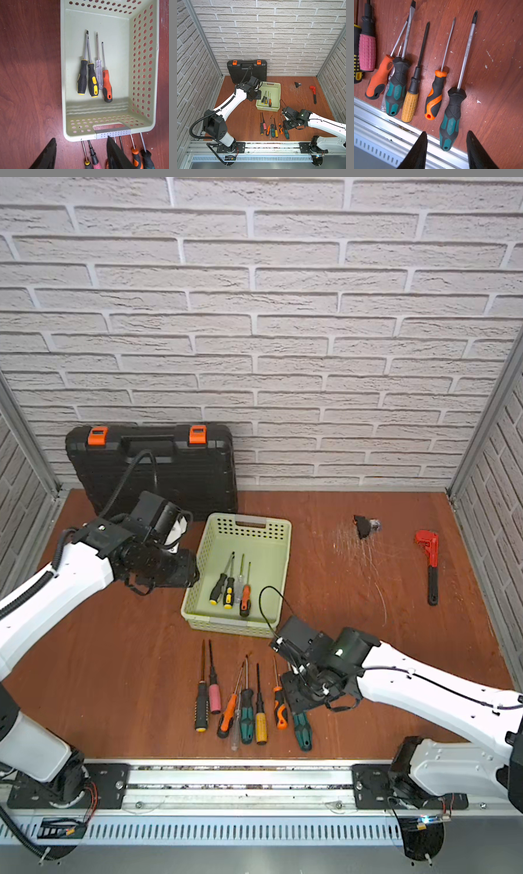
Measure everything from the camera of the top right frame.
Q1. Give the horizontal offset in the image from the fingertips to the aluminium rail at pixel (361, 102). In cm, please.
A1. 18.8 centimeters left

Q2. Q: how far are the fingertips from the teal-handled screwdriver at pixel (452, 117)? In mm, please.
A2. 52 millimeters

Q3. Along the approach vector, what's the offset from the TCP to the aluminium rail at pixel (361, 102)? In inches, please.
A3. 3.9 inches

